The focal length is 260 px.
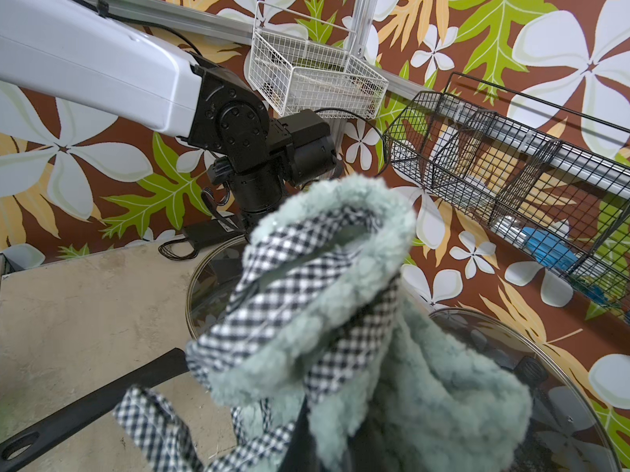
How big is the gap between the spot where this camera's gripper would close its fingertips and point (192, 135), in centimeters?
20.7

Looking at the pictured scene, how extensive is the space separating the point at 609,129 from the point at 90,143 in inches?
32.84

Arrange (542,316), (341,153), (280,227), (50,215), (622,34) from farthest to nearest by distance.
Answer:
(341,153) → (50,215) → (542,316) → (622,34) → (280,227)

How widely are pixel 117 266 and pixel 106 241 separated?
103 mm

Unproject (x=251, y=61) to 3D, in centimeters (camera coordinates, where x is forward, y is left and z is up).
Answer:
(53.9, 12.7, 32.8)

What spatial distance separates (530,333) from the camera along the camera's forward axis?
0.502 metres

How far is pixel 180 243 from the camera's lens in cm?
62.0

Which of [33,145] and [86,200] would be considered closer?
[33,145]

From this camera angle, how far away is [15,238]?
515 mm

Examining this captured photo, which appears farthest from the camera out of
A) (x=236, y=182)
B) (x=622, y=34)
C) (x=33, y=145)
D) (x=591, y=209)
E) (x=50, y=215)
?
(x=50, y=215)

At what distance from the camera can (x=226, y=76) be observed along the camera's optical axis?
220mm

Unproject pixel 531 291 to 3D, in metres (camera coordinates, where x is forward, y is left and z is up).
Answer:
(0.487, -0.416, -0.099)

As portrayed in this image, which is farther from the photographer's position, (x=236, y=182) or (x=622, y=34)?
(x=622, y=34)

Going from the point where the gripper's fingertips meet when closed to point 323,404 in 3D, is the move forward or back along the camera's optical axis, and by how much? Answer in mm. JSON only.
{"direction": "back", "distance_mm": 36}

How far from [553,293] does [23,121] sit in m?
0.916

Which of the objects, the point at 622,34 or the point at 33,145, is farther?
the point at 33,145

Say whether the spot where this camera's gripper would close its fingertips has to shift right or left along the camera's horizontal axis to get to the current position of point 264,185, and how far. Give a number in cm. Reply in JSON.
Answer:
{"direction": "left", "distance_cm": 5.8}

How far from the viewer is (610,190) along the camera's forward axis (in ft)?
1.160

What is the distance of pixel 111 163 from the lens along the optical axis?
0.527 metres

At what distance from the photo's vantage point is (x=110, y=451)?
342mm

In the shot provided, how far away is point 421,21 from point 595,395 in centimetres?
74.2

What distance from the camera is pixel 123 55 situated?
180mm

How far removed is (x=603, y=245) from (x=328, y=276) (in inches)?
21.90

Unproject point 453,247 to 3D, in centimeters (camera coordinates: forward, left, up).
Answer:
(59.4, -31.9, -2.5)

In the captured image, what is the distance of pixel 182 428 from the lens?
0.110 m

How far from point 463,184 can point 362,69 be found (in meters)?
0.355

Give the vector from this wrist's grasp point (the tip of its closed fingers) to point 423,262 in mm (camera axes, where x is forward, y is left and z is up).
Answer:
(569, -274, -12)
